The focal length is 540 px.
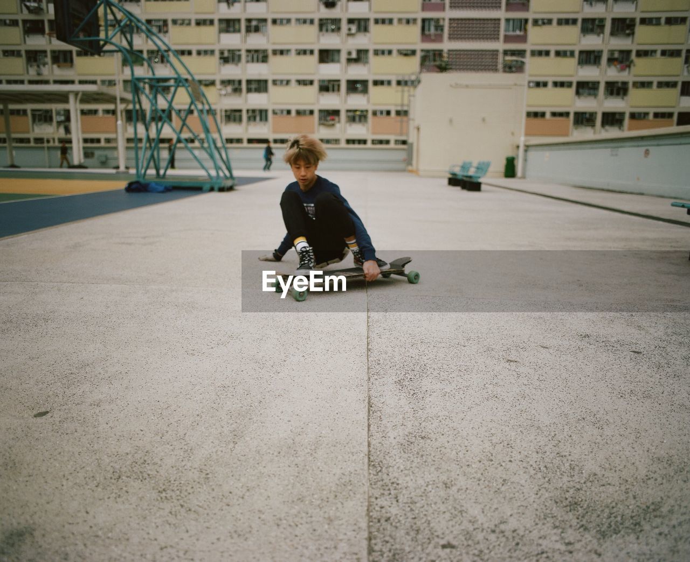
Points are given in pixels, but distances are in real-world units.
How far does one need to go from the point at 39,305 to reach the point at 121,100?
33.7 m

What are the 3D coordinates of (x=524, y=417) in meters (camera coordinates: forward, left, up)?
(2.13, -0.71, -0.54)

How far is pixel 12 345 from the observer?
2.88 m

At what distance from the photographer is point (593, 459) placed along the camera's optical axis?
1.82m

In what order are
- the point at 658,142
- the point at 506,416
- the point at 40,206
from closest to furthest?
the point at 506,416 → the point at 40,206 → the point at 658,142

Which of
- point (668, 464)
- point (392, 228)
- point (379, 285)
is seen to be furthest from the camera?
point (392, 228)

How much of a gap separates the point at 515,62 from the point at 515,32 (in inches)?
107

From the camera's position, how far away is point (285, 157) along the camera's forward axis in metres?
4.00

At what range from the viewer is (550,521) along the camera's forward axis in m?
1.51

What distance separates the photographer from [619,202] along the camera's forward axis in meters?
12.6

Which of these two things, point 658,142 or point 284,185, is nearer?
point 658,142

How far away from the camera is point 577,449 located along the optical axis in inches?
74.5

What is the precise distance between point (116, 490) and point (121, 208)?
943cm

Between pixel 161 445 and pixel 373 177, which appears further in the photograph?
pixel 373 177

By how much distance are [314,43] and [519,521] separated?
49423 millimetres

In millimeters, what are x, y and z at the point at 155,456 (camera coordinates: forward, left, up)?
(1813, 641, -593)

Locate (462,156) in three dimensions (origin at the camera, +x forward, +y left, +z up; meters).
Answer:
(29.38, -6.45, 6.83)

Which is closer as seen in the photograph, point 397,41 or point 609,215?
point 609,215

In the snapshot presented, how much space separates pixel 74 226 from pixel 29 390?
579 cm

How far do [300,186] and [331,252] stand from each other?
2.02ft

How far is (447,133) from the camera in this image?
29281 mm

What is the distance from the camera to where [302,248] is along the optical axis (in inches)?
162

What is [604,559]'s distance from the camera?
1363mm
